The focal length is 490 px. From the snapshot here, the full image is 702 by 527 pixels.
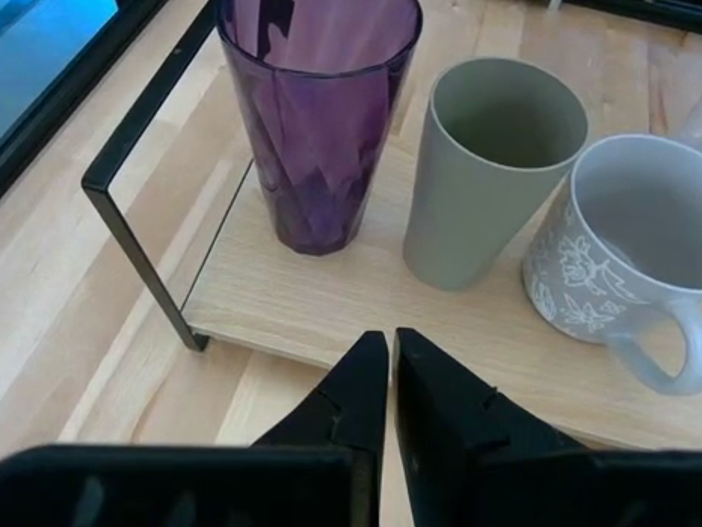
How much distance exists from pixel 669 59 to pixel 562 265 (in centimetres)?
42.5

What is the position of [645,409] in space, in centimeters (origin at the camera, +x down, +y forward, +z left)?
(8.8, 29.3, -17.8)

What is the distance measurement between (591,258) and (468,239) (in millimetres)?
62

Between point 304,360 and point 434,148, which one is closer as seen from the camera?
point 434,148

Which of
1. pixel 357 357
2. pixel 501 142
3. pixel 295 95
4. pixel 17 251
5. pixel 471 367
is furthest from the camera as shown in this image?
pixel 17 251

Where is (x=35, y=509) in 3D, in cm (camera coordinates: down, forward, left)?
(1.8, 3.5, 2.3)

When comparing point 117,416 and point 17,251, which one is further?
point 17,251

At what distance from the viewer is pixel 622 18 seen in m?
0.577

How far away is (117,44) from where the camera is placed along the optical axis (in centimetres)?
46.9

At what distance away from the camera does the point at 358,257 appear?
13.03 inches

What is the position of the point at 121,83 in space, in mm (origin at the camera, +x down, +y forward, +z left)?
(-169, 456, 216)

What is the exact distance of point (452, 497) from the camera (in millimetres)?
70

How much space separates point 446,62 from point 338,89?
359 mm

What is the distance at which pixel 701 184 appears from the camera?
11.14 inches

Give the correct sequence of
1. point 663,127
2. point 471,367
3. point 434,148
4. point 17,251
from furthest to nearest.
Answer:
point 663,127, point 17,251, point 471,367, point 434,148

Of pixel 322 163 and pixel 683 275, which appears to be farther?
pixel 683 275

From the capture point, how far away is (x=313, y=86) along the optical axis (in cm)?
19.3

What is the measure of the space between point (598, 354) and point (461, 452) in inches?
11.24

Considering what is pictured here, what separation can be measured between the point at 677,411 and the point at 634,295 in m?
0.106

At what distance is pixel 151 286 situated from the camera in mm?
250

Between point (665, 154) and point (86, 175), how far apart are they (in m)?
0.302

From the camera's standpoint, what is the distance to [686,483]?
0.114 ft

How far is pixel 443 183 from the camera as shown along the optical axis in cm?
23.8
